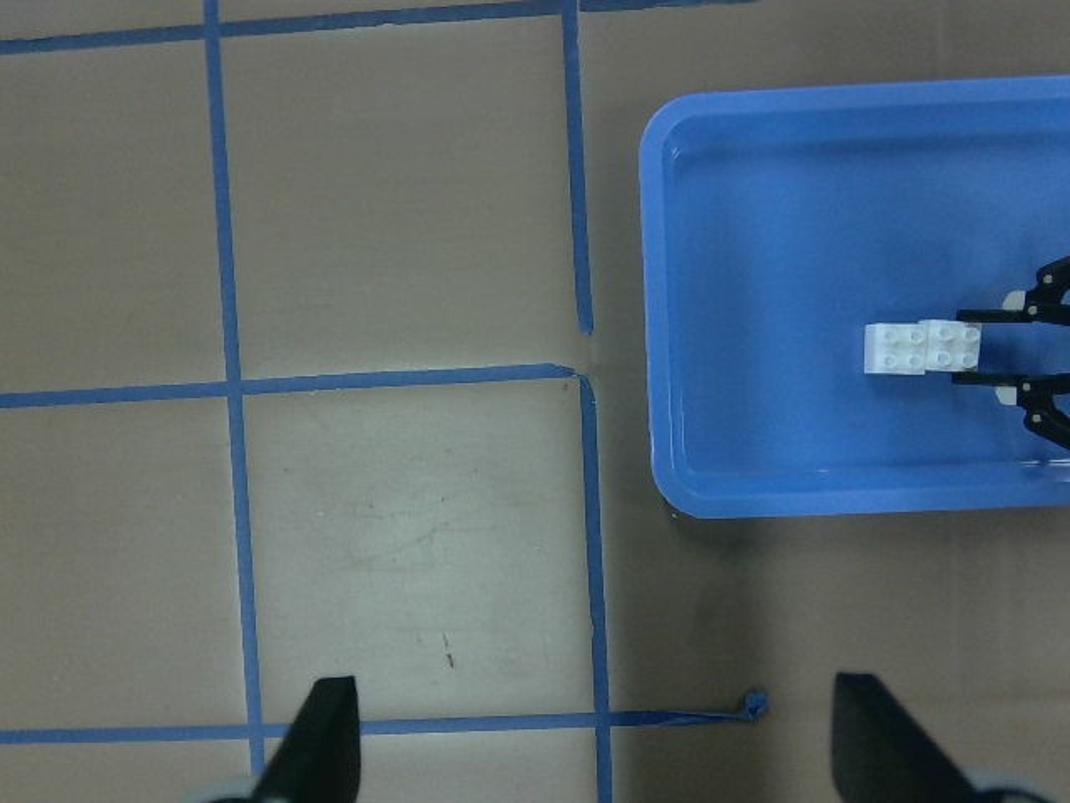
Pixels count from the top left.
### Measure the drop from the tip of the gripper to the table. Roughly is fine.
To bring its tips level with the table, the hand must descend 14 in.

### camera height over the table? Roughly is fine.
The camera is 21 in above the table.

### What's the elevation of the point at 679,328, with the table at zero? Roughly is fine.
Measured up from the table, the point at 679,328 is at 0 in.

